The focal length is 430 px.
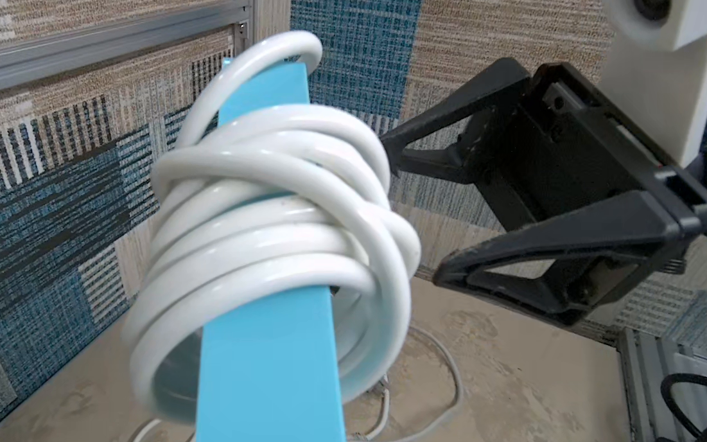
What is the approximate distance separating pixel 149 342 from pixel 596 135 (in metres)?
0.208

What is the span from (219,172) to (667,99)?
0.631 feet

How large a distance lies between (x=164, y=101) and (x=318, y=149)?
2.088ft

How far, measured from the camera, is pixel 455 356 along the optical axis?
677mm

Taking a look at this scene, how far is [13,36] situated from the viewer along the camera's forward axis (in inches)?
15.74

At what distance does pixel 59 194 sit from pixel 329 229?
0.538 m

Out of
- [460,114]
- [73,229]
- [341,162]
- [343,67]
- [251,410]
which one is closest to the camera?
[251,410]

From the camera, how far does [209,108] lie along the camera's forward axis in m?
0.133

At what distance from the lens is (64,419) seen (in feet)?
1.534

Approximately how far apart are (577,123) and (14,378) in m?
0.629

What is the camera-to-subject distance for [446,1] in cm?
67.6

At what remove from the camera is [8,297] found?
0.446 m

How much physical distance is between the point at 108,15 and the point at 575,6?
23.20 inches

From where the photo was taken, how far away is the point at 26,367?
1.588 ft

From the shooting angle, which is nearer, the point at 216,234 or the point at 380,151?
the point at 216,234

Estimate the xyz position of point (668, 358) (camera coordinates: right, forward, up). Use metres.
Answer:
(0.465, 0.738, -0.200)

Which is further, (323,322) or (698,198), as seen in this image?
(698,198)

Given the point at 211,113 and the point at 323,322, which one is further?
the point at 211,113

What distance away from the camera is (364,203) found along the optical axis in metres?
0.103

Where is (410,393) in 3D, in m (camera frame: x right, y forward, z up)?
(0.075, 0.606, -0.226)

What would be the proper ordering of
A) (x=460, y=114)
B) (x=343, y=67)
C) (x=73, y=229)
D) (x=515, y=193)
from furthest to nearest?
1. (x=343, y=67)
2. (x=73, y=229)
3. (x=515, y=193)
4. (x=460, y=114)

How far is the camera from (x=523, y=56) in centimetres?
67.5

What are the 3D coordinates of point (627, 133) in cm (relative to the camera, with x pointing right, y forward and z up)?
(11.7, 22.1, 3.4)
